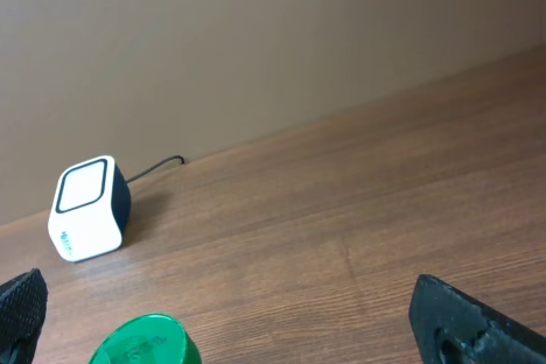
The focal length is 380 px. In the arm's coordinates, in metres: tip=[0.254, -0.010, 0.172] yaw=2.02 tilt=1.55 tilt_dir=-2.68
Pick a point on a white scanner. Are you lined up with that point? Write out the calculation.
White scanner: at (86, 224)
Spot straight below the gripper: below the image
Gap right in the image: about -0.237 m
Gap up in the image: about 0.309 m
Image right, in the arm's axes = (cos(yaw), sin(yaw)) = (cos(2.02), sin(2.02)) = (-0.434, 0.901)
Image up, in the arm's axes = (-sin(yaw), cos(yaw)) = (-0.901, -0.434)
Move = gap right * image right + gap up * image up = -0.237 * (-0.434, 0.901) + 0.309 * (-0.901, -0.434) = (-0.176, -0.348) m
Goal = tip + move = (0.254, -0.010) + (-0.176, -0.348) = (0.078, -0.358) m
Distance to move = sqrt((-0.176)^2 + (-0.348)^2) = 0.390 m
Lined up (within 0.02 m)? 0.390 >= 0.02, so no
